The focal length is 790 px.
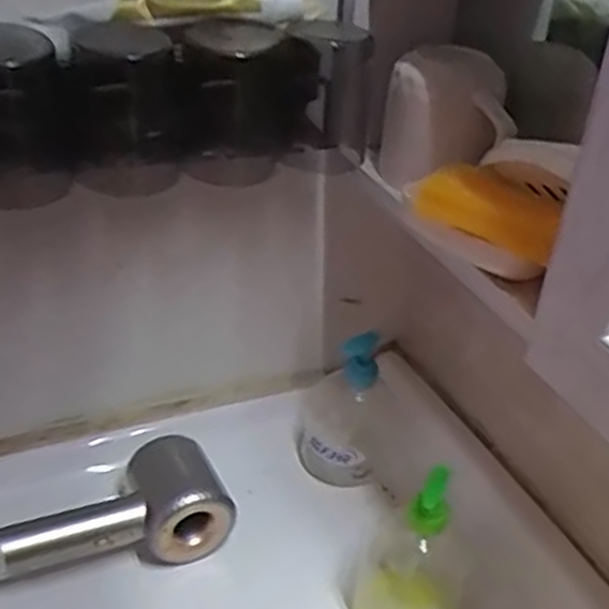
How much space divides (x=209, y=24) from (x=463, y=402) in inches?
17.19

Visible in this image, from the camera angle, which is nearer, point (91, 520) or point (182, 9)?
point (182, 9)

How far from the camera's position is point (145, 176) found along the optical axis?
602mm

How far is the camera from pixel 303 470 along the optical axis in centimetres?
80.5

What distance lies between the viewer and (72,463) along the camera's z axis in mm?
756

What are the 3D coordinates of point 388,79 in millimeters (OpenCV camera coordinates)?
(65, -174, 611)

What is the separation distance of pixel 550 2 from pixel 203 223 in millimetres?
366

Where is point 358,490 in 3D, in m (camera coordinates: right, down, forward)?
(0.054, 0.186, 0.789)

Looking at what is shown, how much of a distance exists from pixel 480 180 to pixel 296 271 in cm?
26.2

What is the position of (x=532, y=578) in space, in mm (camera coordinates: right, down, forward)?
(213, 257, 727)

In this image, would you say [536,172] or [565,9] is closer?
[536,172]

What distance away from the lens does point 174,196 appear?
1.906 ft

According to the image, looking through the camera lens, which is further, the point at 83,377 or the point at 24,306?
the point at 83,377

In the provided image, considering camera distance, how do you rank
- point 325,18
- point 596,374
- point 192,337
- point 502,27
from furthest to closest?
point 192,337 > point 502,27 > point 325,18 > point 596,374

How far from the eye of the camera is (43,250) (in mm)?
588

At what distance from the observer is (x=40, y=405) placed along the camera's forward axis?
30.04 inches

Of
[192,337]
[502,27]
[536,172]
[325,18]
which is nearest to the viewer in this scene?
[536,172]

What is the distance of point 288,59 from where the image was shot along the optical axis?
0.57 m

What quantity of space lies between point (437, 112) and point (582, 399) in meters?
0.24

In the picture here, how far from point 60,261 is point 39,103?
114 mm

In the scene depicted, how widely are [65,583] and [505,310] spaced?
43.2 centimetres

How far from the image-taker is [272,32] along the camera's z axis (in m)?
0.59

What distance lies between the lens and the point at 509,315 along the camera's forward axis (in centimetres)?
56.7
